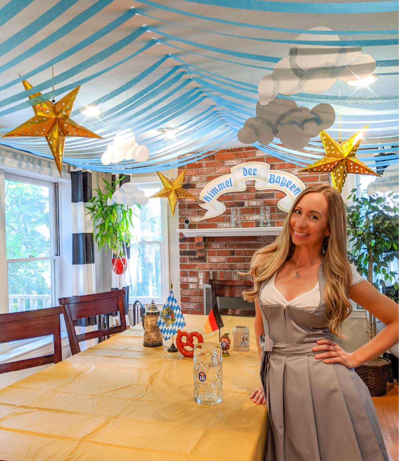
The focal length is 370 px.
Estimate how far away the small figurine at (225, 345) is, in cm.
184.0
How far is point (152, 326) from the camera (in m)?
1.980
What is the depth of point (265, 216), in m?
4.047
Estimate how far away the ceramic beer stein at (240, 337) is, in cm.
189.6
